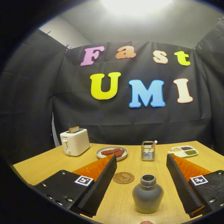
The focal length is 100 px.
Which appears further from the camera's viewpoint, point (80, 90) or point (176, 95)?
point (80, 90)

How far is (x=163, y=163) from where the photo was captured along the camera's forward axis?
39.4cm

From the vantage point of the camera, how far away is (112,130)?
0.914m

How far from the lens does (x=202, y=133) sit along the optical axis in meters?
0.618

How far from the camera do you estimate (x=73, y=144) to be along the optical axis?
611 mm

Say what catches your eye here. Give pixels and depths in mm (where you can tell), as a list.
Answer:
- white toaster [75, 142]: 620 mm
- round brown coaster [124, 177]: 342 mm
- bottle [147, 194]
- small wire-framed holder [148, 151]
- pale plate [99, 154]: 591 mm
- wooden tabletop [215, 161]: 235 mm

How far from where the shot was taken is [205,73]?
0.621 metres

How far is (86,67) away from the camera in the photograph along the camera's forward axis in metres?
1.036

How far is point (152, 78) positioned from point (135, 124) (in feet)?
1.677

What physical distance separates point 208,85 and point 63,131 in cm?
163.1

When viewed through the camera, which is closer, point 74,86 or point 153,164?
point 153,164

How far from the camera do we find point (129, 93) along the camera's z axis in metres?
0.886

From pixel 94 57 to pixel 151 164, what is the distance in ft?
4.129

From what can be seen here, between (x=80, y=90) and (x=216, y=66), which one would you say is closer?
(x=216, y=66)

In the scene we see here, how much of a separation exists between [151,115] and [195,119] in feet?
1.331

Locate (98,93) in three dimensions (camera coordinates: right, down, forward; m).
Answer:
(-0.141, -0.198, 0.973)

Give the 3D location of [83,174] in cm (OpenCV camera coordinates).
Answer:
(-3.7, 7.4, 8.7)

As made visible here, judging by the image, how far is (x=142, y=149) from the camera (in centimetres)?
52.2
